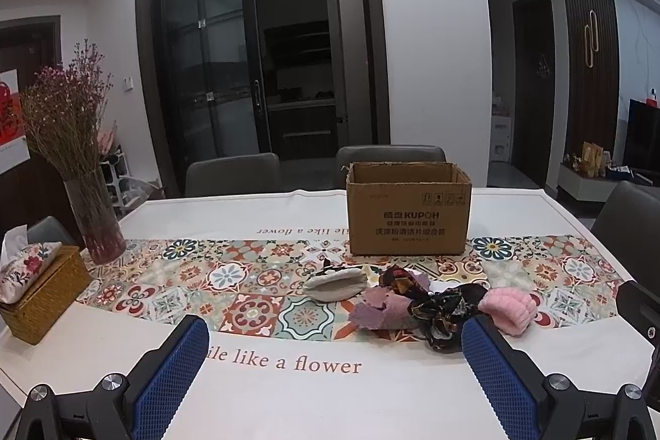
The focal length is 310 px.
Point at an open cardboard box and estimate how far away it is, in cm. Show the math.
Position in the image: (409, 207)
Edge pixels: (347, 205), (470, 205)
Span in the image = 470 - 347 = 123 px
Physical span ~ 23.3 cm
Depth = focal length * physical span / span in the image = 310 * 23.3 / 123 = 58.7 cm
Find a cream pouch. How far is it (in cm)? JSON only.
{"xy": [336, 285], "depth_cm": 51.2}
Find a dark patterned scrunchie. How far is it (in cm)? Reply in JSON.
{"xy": [444, 315], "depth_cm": 38.6}
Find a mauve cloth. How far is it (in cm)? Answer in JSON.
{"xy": [381, 314], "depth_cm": 41.9}
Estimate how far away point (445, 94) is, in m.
1.50
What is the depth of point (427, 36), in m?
1.36
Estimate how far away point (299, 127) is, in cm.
362.7
